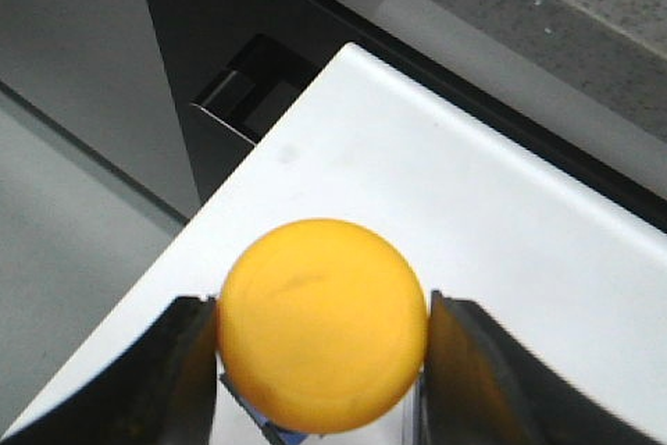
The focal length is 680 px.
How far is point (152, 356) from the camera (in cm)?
9.5
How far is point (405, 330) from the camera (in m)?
0.12
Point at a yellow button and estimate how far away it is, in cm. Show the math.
Position in the image: (320, 308)
Edge pixels: (322, 220), (322, 433)
Size in pixels = 433 - 220 = 213 px
Real size: about 3.8 cm
Distance from the camera = focal length * real size / size in pixels = 680 * 3.8 / 213 = 12.1 cm
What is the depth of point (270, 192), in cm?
32.1
